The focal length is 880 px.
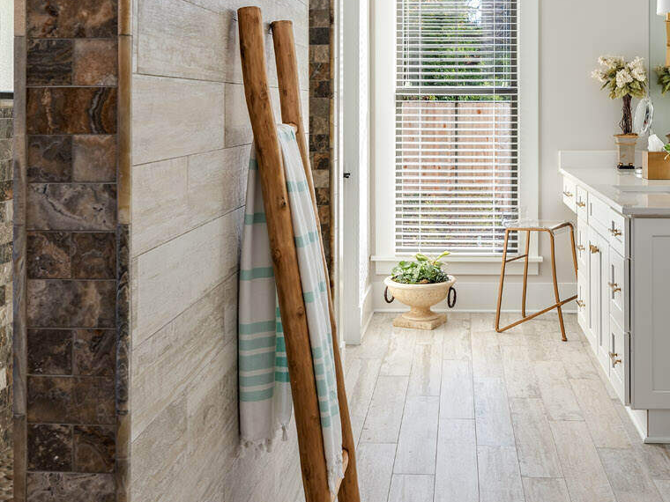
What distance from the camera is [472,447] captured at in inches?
126

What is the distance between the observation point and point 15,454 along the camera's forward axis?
1380 mm

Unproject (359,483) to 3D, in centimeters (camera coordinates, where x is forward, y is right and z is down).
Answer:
(293, 9, 75)

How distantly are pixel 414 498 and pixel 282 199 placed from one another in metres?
1.33

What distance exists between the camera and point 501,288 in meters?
4.83

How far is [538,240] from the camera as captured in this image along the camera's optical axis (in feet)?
16.7

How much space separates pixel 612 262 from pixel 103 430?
101 inches

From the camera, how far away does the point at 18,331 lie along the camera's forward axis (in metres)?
1.35

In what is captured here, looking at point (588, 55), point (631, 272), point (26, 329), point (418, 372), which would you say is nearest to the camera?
point (26, 329)

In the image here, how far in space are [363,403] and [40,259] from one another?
2.53m

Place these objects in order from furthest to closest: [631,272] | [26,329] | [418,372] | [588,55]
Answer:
[588,55] > [418,372] > [631,272] > [26,329]

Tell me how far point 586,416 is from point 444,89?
7.72ft

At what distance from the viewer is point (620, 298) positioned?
130 inches

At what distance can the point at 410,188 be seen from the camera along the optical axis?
5.23 meters

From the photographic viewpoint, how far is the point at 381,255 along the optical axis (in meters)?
5.30

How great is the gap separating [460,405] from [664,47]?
236cm

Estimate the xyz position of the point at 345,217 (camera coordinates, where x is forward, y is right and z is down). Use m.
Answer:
(4.60, 0.06, -0.18)

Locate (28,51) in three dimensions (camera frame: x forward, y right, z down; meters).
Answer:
(1.30, -0.42, -0.28)

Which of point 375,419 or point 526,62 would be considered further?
point 526,62

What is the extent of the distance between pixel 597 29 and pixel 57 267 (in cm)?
425

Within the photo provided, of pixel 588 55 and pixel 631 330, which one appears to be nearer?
pixel 631 330

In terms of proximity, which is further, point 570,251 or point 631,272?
point 570,251

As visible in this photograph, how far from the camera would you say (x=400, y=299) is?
4973 mm
